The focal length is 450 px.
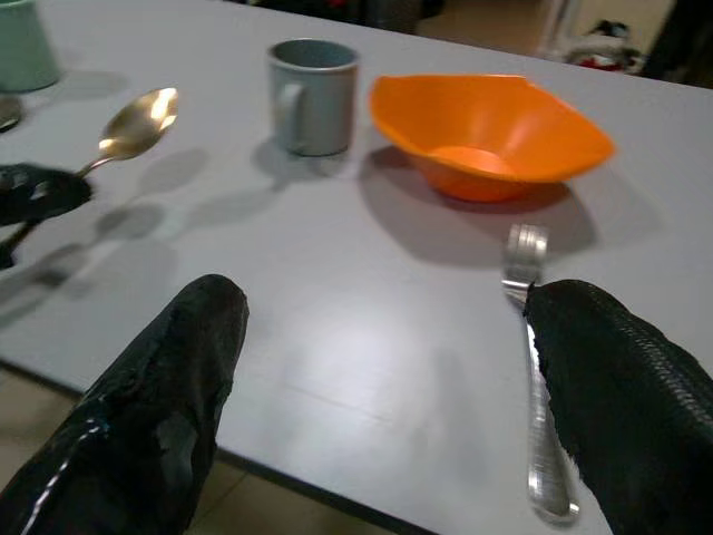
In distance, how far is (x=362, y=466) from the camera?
0.214m

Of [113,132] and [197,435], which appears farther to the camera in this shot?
[113,132]

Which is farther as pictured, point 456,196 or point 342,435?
point 456,196

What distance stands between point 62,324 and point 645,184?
0.481 m

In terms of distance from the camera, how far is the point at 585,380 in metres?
0.077

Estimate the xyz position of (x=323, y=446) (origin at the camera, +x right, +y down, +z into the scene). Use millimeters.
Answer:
(-16, 89, 221)

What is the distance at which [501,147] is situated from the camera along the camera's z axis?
427 mm

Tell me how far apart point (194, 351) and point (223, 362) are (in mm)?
13

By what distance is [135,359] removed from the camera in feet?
0.214

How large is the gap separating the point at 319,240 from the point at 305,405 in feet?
0.442

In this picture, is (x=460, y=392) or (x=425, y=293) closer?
(x=460, y=392)

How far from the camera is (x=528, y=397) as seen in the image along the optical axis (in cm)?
24.6

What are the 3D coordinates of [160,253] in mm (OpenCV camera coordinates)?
(-136, -7, 315)

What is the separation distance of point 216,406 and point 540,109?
420mm

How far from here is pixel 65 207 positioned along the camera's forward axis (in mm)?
271

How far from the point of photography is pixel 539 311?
0.313ft

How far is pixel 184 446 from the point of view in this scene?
0.066 meters
